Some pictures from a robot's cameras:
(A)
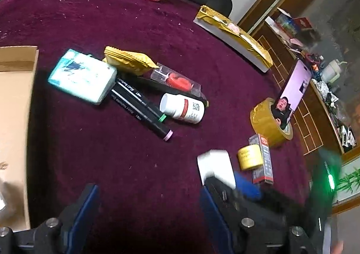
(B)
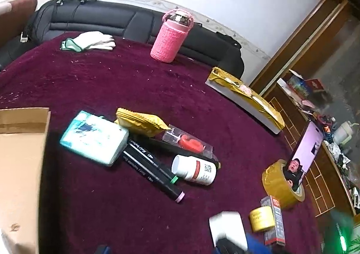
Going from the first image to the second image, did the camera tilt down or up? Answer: up
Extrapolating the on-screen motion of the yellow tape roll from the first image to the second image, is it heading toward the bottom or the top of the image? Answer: the bottom
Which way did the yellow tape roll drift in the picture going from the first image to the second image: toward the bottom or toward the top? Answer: toward the bottom
